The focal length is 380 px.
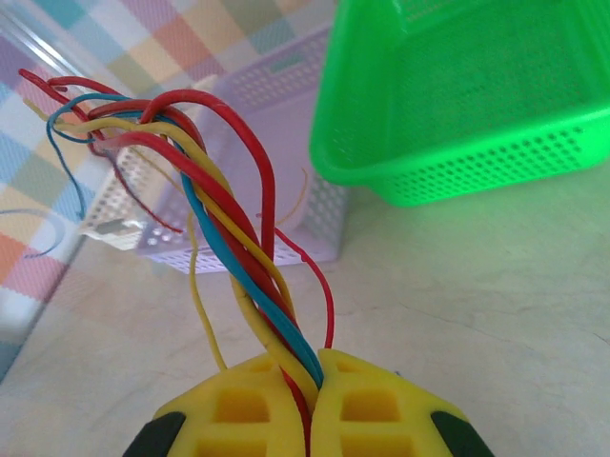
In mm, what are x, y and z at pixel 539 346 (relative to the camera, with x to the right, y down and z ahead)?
(160, 78, 248)

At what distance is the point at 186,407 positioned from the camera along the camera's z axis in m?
0.066

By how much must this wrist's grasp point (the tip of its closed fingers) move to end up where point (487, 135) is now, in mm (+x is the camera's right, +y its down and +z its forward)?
(119, -96, 147)

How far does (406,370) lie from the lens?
28.7 cm

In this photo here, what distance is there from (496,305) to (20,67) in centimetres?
95.7

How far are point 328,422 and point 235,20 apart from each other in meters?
0.720

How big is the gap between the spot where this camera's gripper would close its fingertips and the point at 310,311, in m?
0.278

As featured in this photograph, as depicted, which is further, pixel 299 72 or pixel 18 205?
pixel 18 205

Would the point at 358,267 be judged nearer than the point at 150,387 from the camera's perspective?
Yes

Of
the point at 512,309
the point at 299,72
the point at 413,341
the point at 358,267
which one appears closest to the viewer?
the point at 512,309

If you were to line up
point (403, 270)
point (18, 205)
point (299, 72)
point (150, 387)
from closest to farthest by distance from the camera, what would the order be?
1. point (403, 270)
2. point (150, 387)
3. point (299, 72)
4. point (18, 205)

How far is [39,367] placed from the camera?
0.604 m

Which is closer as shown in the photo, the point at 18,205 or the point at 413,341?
the point at 413,341

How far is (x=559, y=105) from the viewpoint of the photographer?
328 mm

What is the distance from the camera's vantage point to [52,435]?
490 mm

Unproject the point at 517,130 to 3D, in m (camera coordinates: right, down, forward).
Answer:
(0.134, -0.061, 0.230)

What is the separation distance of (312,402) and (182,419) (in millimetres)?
23

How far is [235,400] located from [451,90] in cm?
42.8

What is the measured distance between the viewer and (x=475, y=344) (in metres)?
0.270

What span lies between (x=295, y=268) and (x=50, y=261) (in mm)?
632

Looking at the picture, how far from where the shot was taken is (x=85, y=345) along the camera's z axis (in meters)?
0.563

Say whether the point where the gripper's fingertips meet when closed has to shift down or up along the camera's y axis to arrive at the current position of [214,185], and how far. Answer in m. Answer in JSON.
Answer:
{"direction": "up", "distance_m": 0.044}

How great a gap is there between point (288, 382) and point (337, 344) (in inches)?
10.65

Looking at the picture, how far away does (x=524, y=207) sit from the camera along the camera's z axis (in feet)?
0.996

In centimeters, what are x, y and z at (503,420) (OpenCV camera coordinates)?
(13.0, 12.2, 23.8)

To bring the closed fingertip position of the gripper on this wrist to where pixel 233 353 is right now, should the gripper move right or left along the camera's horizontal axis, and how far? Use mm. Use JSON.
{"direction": "left", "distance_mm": 71}

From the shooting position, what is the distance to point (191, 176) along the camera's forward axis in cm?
7.2
